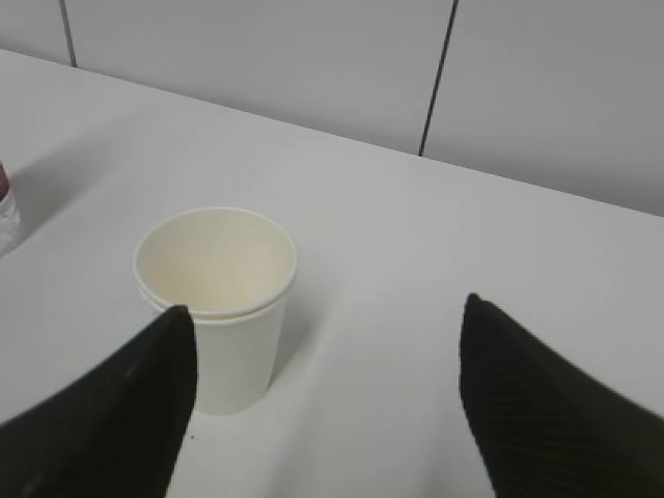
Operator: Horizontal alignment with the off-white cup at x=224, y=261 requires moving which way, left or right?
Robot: Pretty sure it's left.
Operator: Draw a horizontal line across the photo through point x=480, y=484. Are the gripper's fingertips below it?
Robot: No.
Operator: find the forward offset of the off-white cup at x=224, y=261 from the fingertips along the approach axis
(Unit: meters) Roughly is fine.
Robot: Looks like 0.14 meters.
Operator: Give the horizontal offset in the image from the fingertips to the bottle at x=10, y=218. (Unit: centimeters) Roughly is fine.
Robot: About 20 centimeters left, I think.
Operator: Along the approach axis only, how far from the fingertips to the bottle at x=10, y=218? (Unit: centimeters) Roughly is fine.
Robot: Around 21 centimeters forward.
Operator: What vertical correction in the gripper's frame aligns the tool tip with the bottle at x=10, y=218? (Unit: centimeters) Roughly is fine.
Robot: Shift 6 centimeters down.
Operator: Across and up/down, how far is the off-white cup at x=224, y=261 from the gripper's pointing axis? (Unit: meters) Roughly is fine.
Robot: It's 0.05 meters left and 0.05 meters down.
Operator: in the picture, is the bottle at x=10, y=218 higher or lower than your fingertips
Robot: In the picture, the bottle at x=10, y=218 appears higher than the fingertips.
